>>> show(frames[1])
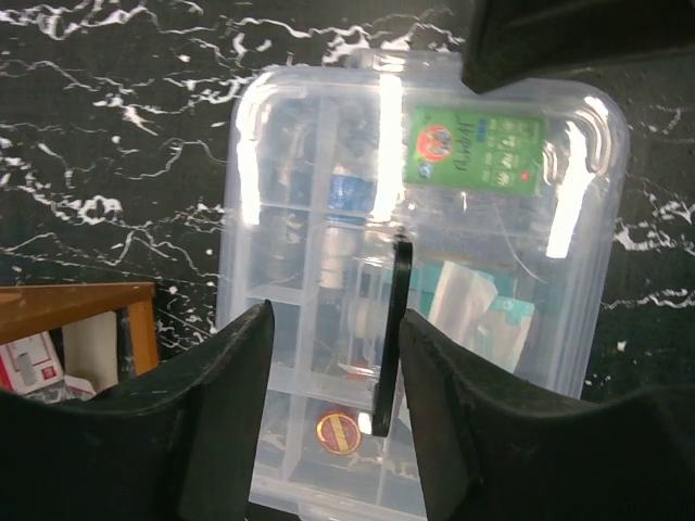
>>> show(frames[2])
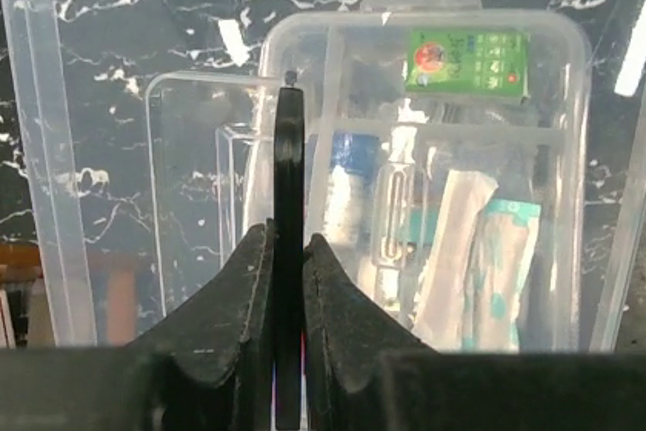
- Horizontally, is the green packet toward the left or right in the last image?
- right
